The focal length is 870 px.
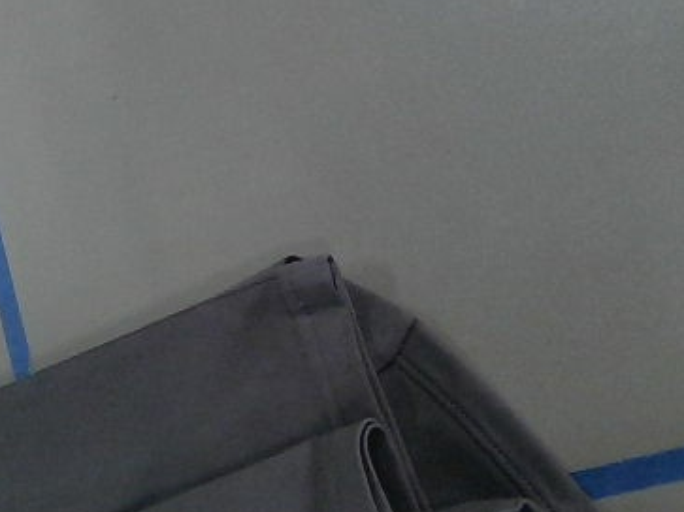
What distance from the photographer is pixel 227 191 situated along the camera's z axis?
33.3cm

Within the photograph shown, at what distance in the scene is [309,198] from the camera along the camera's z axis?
1.057 ft

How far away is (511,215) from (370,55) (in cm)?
7.8

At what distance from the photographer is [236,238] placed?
0.331 meters

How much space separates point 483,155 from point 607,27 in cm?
5.8

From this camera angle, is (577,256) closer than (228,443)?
Yes

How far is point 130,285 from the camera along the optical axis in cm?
34.5

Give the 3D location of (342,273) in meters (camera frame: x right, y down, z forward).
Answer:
(0.000, 0.006, 0.319)

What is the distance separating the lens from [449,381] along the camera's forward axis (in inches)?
11.96

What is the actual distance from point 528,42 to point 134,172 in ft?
0.523

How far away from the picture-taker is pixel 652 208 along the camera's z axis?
28.6 cm

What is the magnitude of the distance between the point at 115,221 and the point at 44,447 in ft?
0.318

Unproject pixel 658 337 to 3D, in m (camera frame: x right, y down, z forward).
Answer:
(0.101, 0.026, 0.285)

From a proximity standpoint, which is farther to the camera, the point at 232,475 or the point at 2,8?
the point at 2,8

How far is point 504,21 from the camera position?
301 millimetres

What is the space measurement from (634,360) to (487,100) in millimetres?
99

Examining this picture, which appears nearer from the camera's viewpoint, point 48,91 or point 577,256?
point 577,256

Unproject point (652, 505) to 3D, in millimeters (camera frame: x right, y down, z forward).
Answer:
(98, 78, 284)

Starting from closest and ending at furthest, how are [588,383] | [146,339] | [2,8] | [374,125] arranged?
[588,383]
[374,125]
[146,339]
[2,8]

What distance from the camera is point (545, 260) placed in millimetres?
295

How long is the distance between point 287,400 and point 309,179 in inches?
3.21

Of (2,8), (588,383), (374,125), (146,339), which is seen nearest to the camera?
(588,383)

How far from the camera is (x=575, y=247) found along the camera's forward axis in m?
0.293
